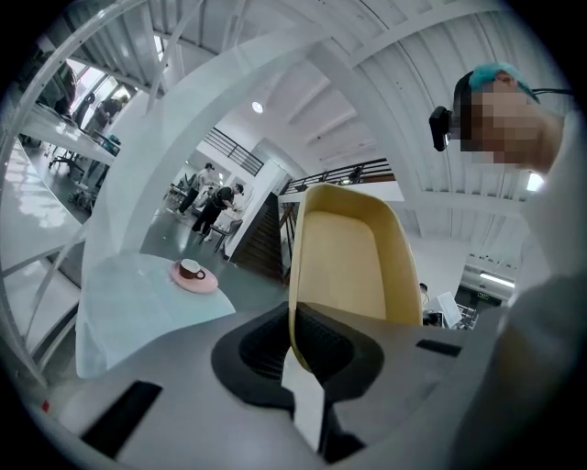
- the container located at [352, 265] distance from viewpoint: 15 centimetres
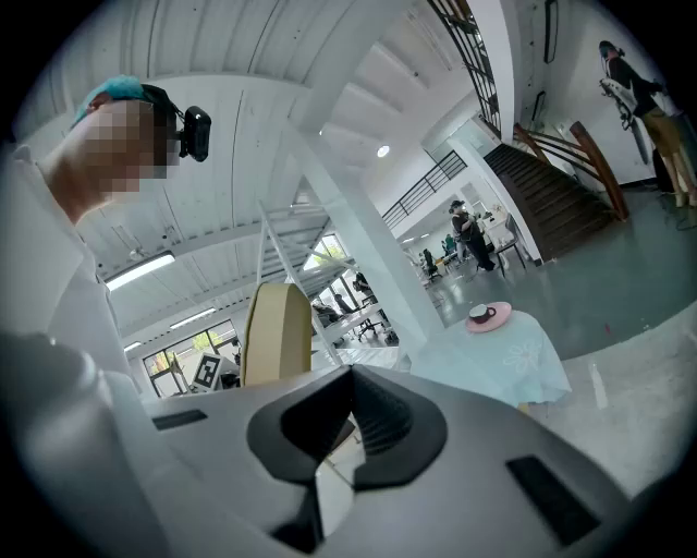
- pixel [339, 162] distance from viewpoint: 113 centimetres
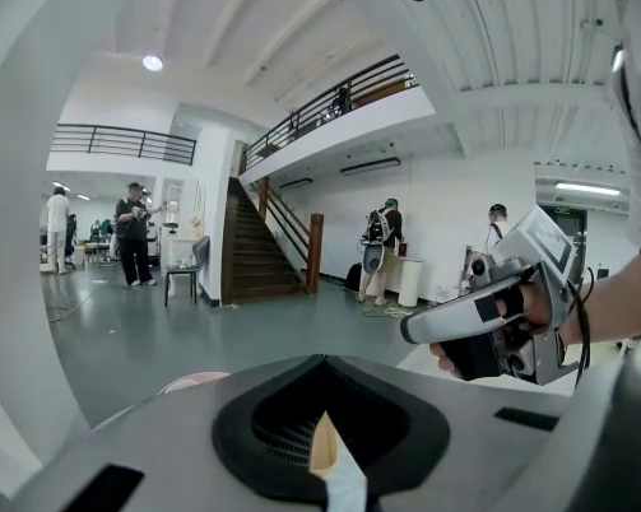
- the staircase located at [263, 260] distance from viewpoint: 314 centimetres
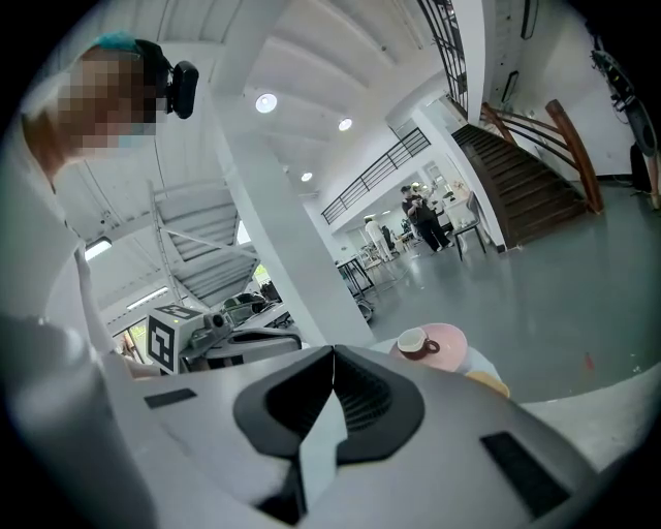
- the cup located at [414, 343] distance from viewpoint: 41 centimetres
